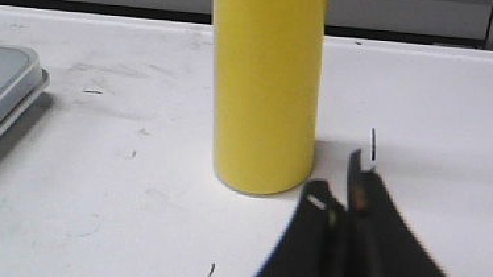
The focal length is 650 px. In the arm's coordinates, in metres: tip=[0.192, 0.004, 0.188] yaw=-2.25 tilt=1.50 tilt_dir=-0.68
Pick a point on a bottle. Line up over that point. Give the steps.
Bottle: pixel (268, 65)
Going straight down, the gripper lands: below the picture
Gap right in the picture ≈ -0.037 m
Gap up in the picture ≈ 0.221 m
Picture right, in the arm's axes = (cos(yaw), sin(yaw)) = (cos(-2.25), sin(-2.25)) = (-0.628, -0.778)
Picture up, in the arm's axes = (-sin(yaw), cos(yaw)) = (0.778, -0.628)
Move = gap right * picture right + gap up * picture up = -0.037 * (-0.628, -0.778) + 0.221 * (0.778, -0.628) = (0.195, -0.110) m
New position = tip + move = (0.192, 0.004) + (0.195, -0.110) = (0.387, -0.106) m
Length of the move = sqrt(0.195^2 + (-0.110)^2) = 0.224 m
Already lined up (within 0.02 m)? 0.224 >= 0.02, so no
